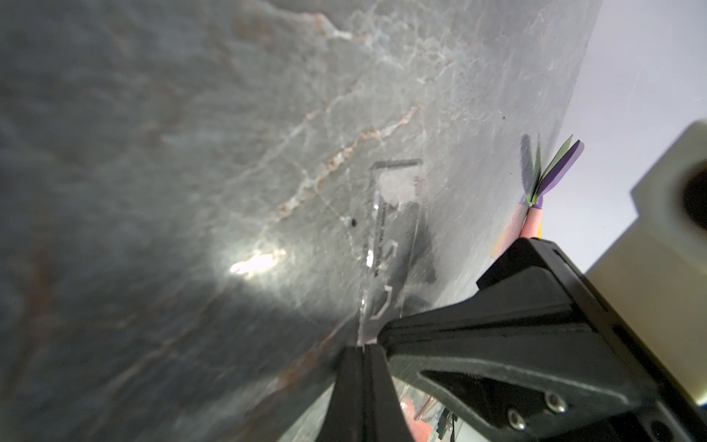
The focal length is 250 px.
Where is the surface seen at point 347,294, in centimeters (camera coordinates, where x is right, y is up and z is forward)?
(-0.3, -2.4, 8.2)

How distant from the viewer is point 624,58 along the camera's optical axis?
1.189ft

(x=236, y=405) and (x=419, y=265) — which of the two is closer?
(x=236, y=405)

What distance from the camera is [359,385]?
72mm

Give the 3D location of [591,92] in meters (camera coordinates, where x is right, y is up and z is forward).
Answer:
(0.373, 0.186, 0.392)

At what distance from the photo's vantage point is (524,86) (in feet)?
0.56

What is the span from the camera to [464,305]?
3.50 inches

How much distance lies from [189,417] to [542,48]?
0.26 metres

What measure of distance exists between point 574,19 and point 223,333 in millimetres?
353

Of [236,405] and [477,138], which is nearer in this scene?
[236,405]

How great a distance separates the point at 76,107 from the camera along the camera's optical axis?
2.8 centimetres

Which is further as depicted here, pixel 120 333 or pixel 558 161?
pixel 558 161

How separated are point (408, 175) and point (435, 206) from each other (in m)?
0.03

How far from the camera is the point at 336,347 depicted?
0.285 ft

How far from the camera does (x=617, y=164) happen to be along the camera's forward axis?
0.40 metres

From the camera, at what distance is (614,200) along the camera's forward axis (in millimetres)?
422

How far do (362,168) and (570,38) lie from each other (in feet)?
1.02
